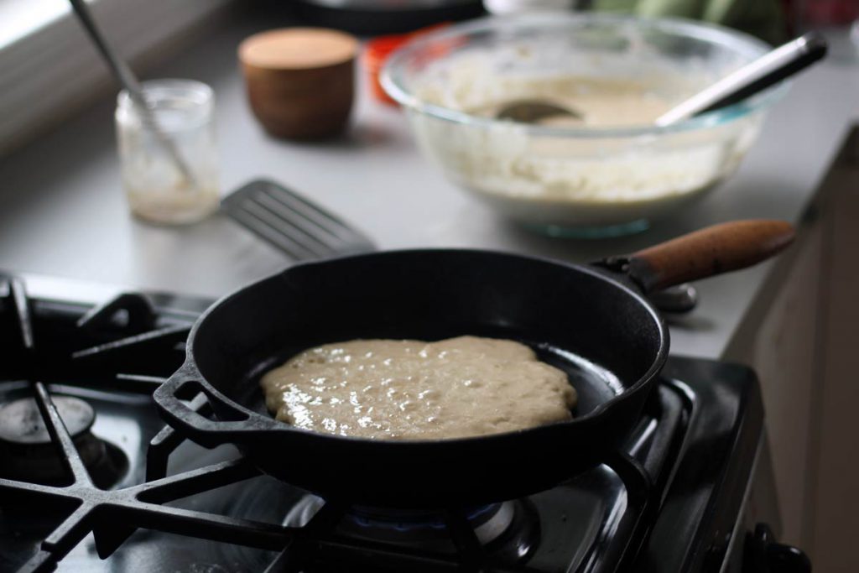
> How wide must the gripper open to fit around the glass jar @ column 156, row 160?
approximately 6.9 centimeters
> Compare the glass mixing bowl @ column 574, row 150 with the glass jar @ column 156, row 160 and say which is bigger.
the glass mixing bowl
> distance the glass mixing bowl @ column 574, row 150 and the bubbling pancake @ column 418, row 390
approximately 28.6 centimeters
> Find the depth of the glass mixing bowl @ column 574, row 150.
approximately 115.7 centimeters
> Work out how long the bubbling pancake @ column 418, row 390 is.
approximately 16.9 centimeters
